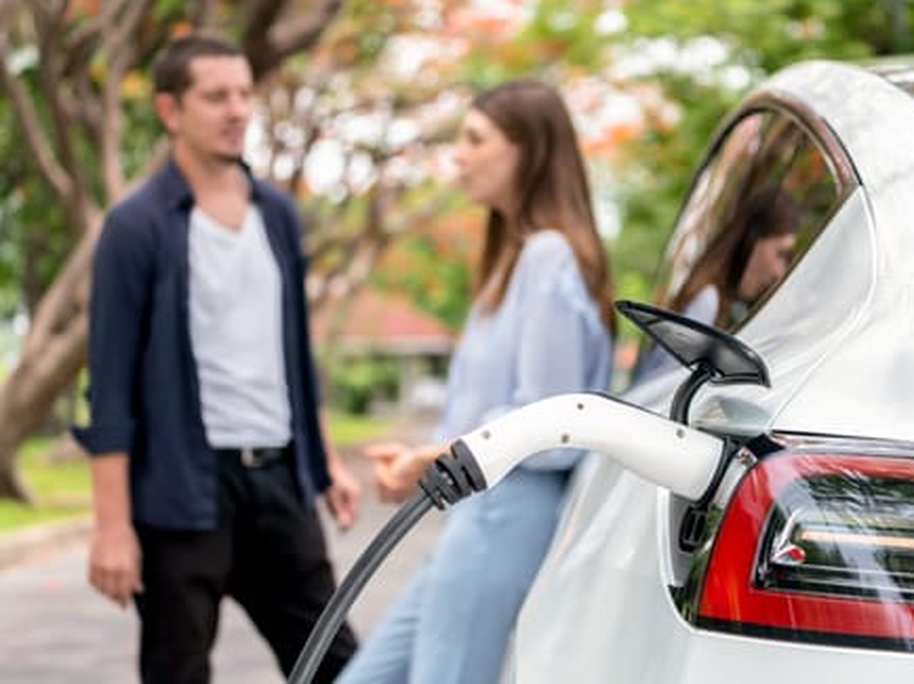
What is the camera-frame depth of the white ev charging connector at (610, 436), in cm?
191.4
